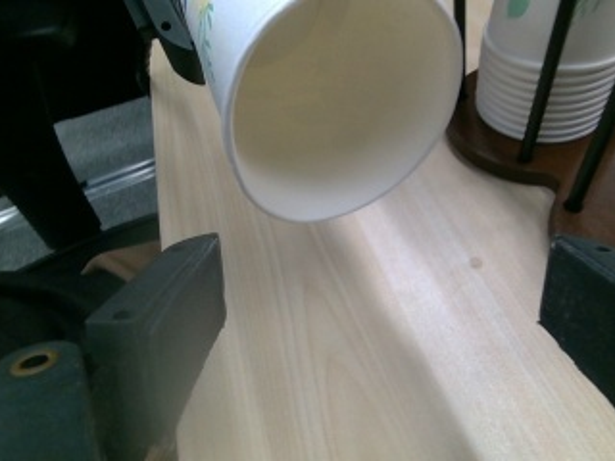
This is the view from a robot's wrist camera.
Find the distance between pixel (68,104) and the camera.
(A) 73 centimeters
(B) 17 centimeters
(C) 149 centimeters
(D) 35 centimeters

(C)

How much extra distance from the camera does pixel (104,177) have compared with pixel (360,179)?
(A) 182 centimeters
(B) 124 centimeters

(B)

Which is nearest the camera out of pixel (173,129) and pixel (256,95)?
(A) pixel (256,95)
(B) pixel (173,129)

(A)

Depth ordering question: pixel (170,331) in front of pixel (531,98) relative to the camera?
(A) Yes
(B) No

(A)

